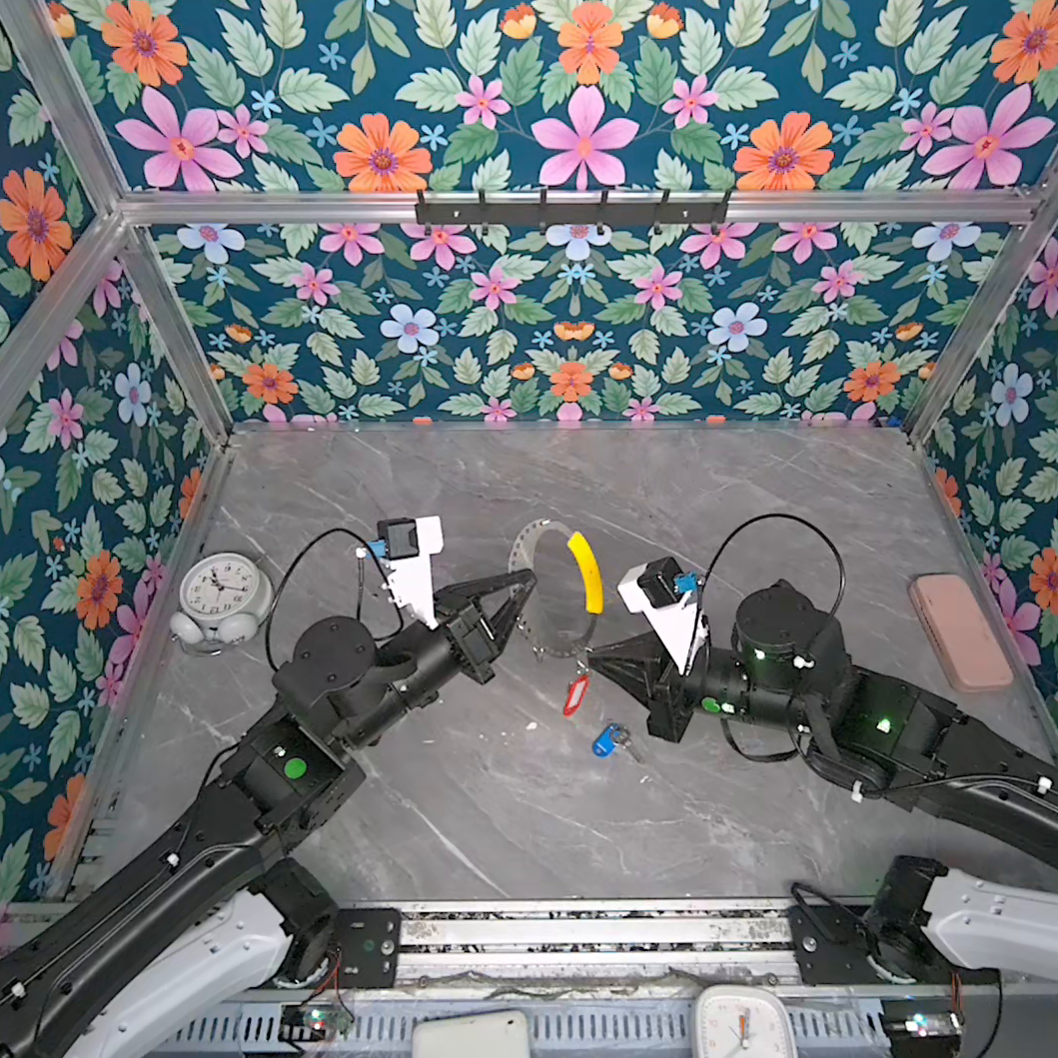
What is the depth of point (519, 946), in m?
0.767
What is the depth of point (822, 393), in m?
1.226
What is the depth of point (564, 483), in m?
1.158
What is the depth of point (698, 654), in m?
0.615
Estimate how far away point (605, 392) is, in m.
1.217
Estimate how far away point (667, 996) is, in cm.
73.1
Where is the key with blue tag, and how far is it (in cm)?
(604, 741), 89.5 cm
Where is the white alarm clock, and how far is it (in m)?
(225, 598), 0.973 m
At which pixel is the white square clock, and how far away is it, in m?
(759, 1015), 0.693 m
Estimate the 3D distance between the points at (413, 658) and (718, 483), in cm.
70.4
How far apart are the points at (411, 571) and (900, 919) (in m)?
0.529
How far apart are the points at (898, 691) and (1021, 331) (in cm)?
73.9
